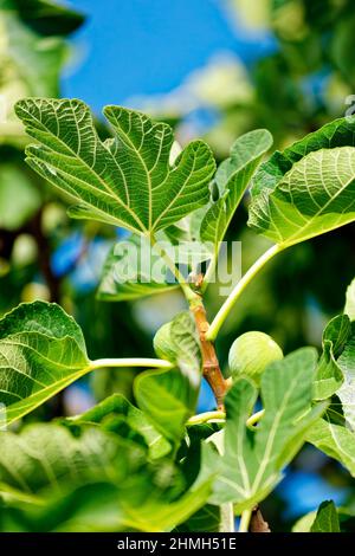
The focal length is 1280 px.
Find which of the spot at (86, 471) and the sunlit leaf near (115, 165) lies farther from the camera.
sunlit leaf near (115, 165)
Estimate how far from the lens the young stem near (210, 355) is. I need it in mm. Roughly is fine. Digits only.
682
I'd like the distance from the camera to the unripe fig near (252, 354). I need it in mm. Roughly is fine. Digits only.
687
